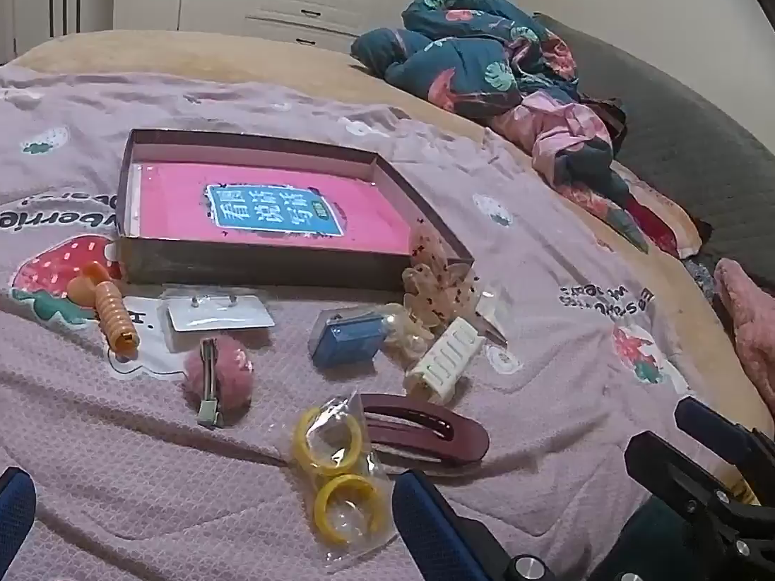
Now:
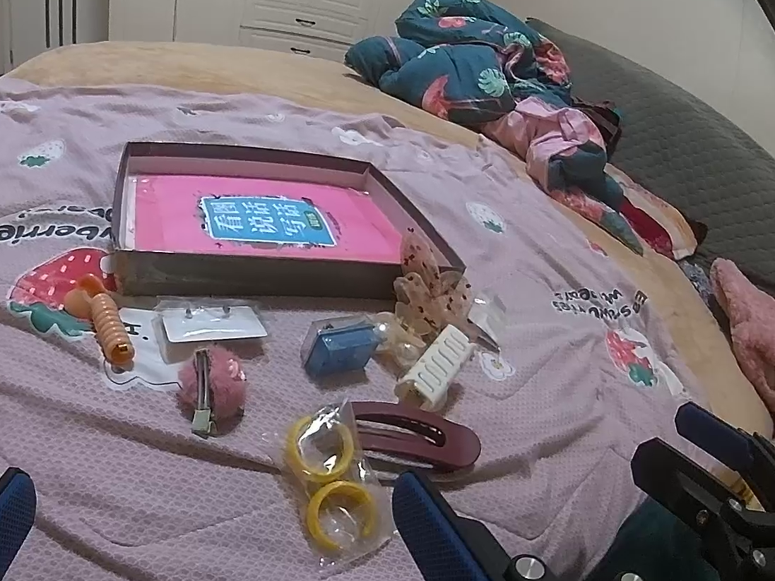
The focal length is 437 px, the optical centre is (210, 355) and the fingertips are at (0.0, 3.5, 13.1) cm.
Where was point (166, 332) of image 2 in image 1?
[171, 321]
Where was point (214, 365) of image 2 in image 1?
[221, 355]
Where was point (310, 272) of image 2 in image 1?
[317, 262]
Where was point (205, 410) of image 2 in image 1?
[211, 401]
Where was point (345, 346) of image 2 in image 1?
[353, 337]
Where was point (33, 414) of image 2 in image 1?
[35, 403]
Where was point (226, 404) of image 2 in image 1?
[232, 394]
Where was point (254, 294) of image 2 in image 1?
[261, 283]
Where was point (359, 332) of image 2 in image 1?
[367, 323]
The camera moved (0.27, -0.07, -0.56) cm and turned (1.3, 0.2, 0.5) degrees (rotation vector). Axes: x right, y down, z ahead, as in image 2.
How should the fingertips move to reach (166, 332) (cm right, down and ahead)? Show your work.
In image 1: (171, 321)
Lens distortion: small
Corrected for the turn = (171, 321) rotated by (-1.3, -0.2, -0.5) degrees = (169, 331)
Shift in x = 169 - 166 = 3 px, too small to triangulate
Depth ~ 27.4 cm
Right of the camera = (x - centre x) * depth / focal length = (166 - 210) * 27.4 / 437 = -2.8 cm
Down from the camera = (y - centre y) * depth / focal length = (332 - 355) * 27.4 / 437 = -1.4 cm
Offset = (right, down, depth) - fingertips = (-2.8, -1.4, 27.4) - (0.0, 3.5, 13.1) = (-2.8, -4.9, 14.3) cm
Between the fingers? no
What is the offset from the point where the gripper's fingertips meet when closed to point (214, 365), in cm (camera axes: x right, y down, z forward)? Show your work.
In image 1: (221, 355)
Lens distortion: small
Corrected for the turn = (221, 355) rotated by (-1.3, -0.2, -0.5) degrees = (220, 365)
Shift in x = 220 - 214 = 6 px, too small to triangulate
Depth ~ 23.7 cm
Right of the camera = (x - centre x) * depth / focal length = (214 - 210) * 23.7 / 437 = 0.2 cm
Down from the camera = (y - centre y) * depth / focal length = (365 - 355) * 23.7 / 437 = 0.5 cm
Offset = (right, down, depth) - fingertips = (0.2, 0.5, 23.7) - (0.0, 3.5, 13.1) = (0.2, -3.0, 10.6) cm
Between the fingers? no
